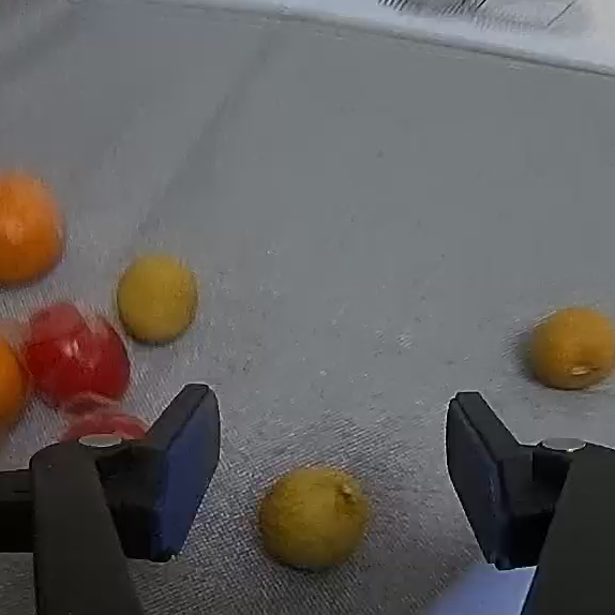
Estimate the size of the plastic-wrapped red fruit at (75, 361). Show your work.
Real size ~ 2.7 cm
Opposite edges: (69, 303), (80, 396)
Size in pixels = sqrt((80 - 69)**2 + (396 - 303)**2) = 94 px
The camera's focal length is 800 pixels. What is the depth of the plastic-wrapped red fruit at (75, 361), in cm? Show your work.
Depth = focal length * real size / size in pixels = 800 * 2.7 / 94 = 23.0 cm
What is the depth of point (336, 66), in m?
0.390
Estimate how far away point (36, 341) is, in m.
0.214
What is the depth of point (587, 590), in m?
0.064
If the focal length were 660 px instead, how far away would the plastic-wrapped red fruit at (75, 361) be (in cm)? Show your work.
Depth = focal length * real size / size in pixels = 660 * 2.7 / 94 = 19.0 cm
